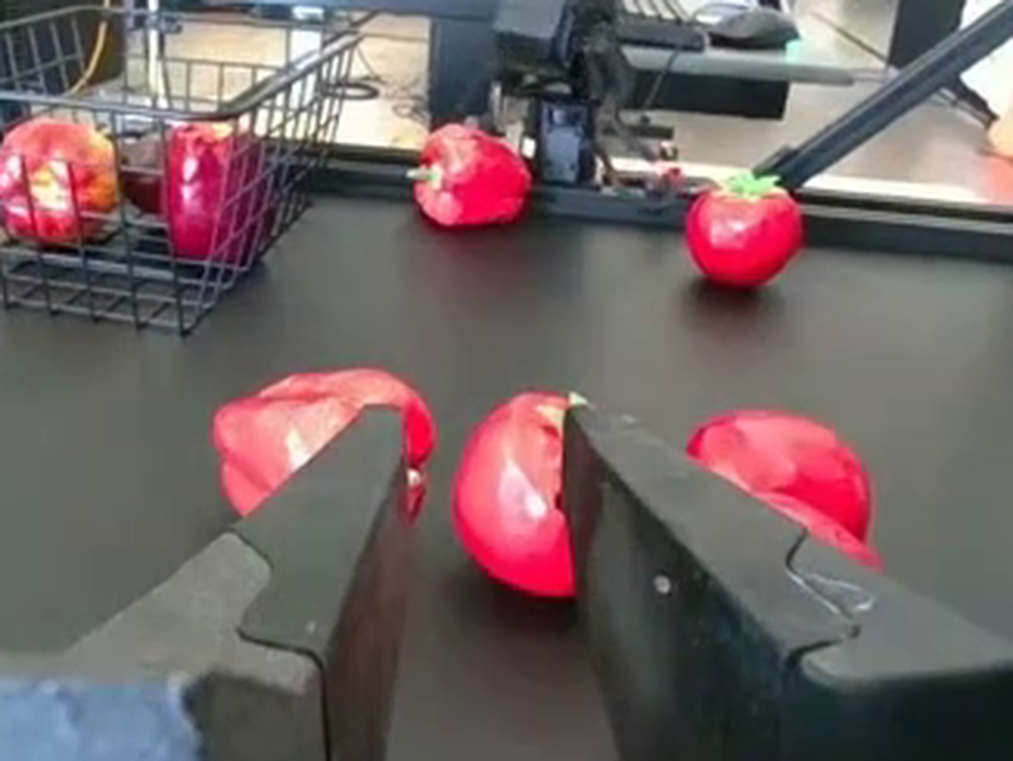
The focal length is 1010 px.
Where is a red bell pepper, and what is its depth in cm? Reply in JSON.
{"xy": [473, 181], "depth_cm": 69.0}
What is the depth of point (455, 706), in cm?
30.2
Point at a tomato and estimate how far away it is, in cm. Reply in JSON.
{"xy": [744, 225], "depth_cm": 60.5}
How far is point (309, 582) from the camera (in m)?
0.07
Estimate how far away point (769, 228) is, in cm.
60.5
